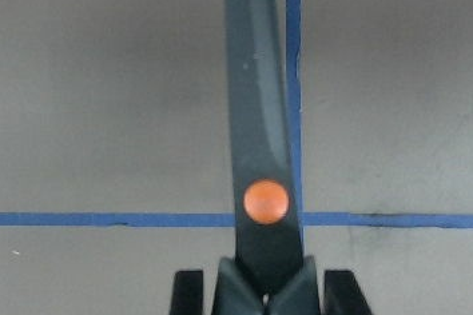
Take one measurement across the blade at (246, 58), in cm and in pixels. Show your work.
True size ≈ 1.2 cm
Endpoints: (227, 60), (279, 56)
Size in the image = sqrt((279 - 227)^2 + (60 - 56)^2) = 52 px
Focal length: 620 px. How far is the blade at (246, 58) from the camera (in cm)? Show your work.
Depth = focal length * true size / size in the image = 620 * 1.2 / 52 = 14.3 cm
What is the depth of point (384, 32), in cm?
42.7
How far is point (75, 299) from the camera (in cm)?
46.6
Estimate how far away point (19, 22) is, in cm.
45.2
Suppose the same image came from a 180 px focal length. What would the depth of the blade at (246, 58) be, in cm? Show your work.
Depth = focal length * true size / size in the image = 180 * 1.2 / 52 = 4.2 cm
